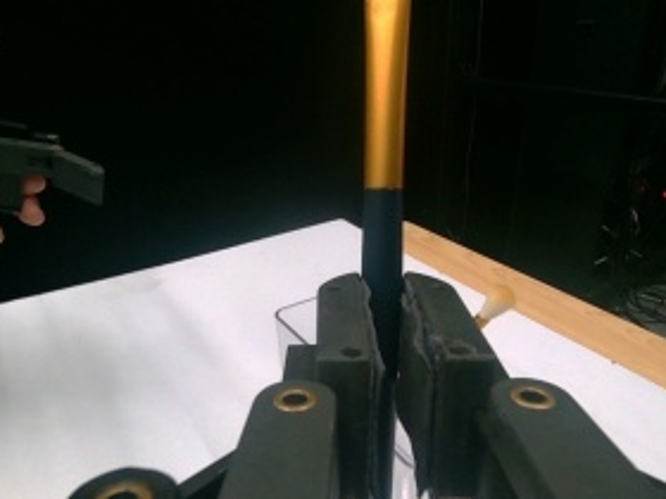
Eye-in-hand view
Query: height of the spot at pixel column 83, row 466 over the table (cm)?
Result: roughly 0.0 centimetres
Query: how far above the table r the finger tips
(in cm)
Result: roughly 19.2 centimetres
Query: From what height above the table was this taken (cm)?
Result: roughly 25.0 centimetres
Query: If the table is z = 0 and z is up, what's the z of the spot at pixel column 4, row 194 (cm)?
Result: roughly 15.2 centimetres
